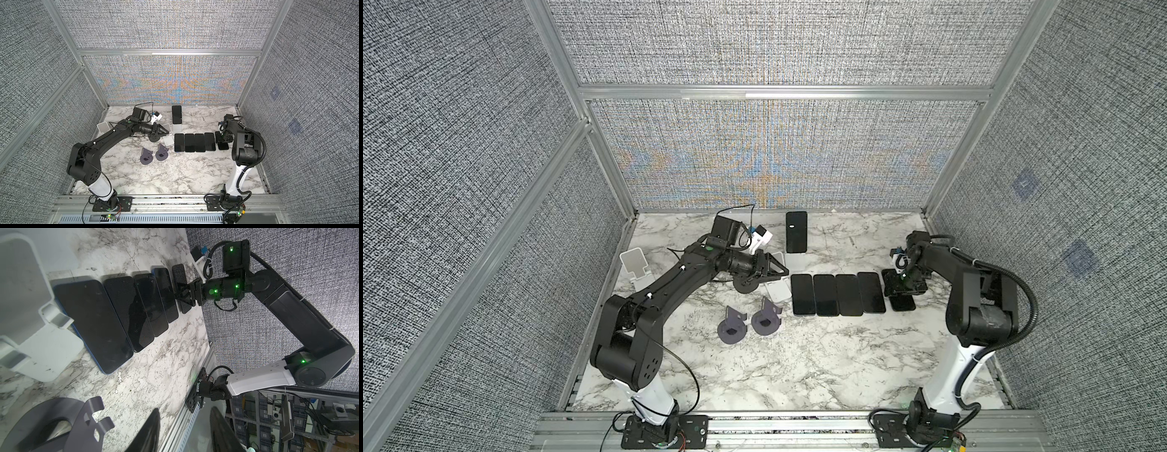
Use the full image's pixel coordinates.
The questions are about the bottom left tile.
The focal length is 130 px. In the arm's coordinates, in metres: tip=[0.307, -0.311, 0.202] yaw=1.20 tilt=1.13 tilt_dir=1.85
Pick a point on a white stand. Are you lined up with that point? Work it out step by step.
White stand: pixel (38, 344)
Where the gripper would land if lowered straight down: (73, 387)
Offset right in the image ≈ -0.040 m
Offset up in the image ≈ 0.057 m
Image right, in the arm's axes = (cos(yaw), sin(yaw)) = (cos(1.20), sin(1.20)) = (0.362, 0.932)
Image up, in the arm's axes = (-sin(yaw), cos(yaw)) = (-0.932, 0.362)
Move = offset right × image right + offset up × image up = -0.040 × (0.362, 0.932) + 0.057 × (-0.932, 0.362) = (-0.068, -0.017) m
New position = tip + move = (0.307, -0.311) + (-0.068, -0.017) = (0.239, -0.328) m
Distance to move = √((-0.068)² + (-0.017)²) = 0.070 m
Lined up (within 0.02 m)? 0.070 ≥ 0.02, so no
